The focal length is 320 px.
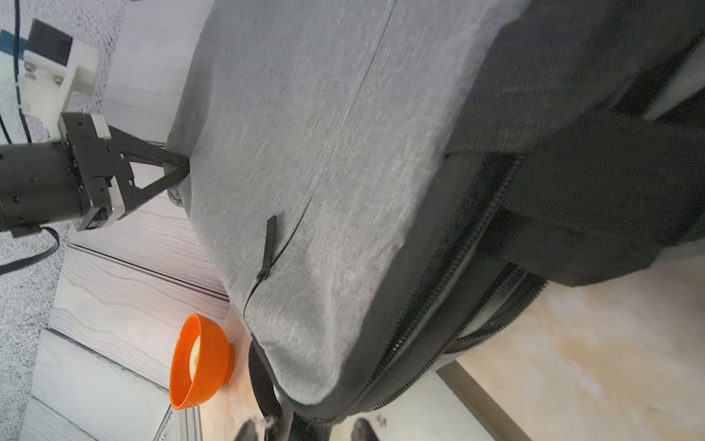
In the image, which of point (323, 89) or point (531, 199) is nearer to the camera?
point (531, 199)

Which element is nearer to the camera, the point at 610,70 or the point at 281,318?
the point at 610,70

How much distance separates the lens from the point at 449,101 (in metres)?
0.111

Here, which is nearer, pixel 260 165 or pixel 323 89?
pixel 323 89

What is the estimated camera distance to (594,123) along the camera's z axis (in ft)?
0.295

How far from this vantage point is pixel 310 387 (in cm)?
12.8

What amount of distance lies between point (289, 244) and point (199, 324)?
286 millimetres

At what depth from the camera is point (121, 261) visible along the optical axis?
37.3cm

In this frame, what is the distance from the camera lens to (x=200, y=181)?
10.32 inches

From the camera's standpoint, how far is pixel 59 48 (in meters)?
0.189

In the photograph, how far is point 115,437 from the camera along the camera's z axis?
49.7 cm

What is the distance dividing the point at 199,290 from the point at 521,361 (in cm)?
41.2

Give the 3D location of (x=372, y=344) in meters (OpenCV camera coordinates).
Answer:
(0.006, 0.041, 0.112)

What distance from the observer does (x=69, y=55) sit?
0.192m

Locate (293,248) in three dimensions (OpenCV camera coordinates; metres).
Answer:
(-0.032, 0.014, 0.165)

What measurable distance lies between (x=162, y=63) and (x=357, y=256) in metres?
0.316

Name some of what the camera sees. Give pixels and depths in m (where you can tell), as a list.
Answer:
- orange bowl (200, 364): 0.350 m
- zipper (423, 306)

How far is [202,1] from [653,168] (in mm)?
360
